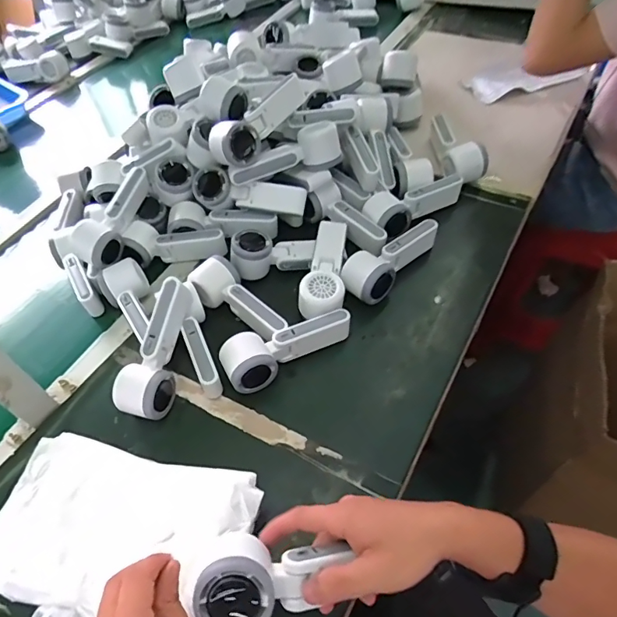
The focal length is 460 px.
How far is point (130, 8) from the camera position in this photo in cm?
123.3

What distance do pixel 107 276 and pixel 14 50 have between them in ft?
3.237

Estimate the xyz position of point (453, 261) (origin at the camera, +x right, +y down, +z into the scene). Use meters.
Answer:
(0.212, -0.067, 0.698)

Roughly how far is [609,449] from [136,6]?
4.752 ft

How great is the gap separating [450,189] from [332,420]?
0.400 m

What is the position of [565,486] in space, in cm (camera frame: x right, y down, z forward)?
(41.4, 28.9, 74.4)

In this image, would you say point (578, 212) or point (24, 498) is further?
point (578, 212)

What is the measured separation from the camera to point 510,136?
86.1 centimetres

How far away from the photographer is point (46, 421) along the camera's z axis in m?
0.534

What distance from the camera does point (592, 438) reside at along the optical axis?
67.6cm

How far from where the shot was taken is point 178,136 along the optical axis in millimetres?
709

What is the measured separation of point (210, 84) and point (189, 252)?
0.813 ft

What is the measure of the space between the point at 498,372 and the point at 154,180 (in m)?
1.132

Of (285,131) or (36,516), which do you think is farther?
(285,131)

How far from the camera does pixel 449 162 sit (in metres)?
0.784

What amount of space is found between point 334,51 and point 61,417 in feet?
2.607

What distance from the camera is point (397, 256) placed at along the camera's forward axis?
25.53 inches

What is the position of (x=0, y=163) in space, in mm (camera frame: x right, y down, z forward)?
(-683, -318, 1010)

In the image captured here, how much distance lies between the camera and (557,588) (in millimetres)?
346

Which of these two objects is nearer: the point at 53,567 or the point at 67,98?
the point at 53,567

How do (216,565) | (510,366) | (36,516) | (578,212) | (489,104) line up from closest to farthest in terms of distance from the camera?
(216,565) < (36,516) < (489,104) < (578,212) < (510,366)

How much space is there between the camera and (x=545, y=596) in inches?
13.91

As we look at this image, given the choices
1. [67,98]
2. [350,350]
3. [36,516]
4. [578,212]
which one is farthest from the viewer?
[67,98]
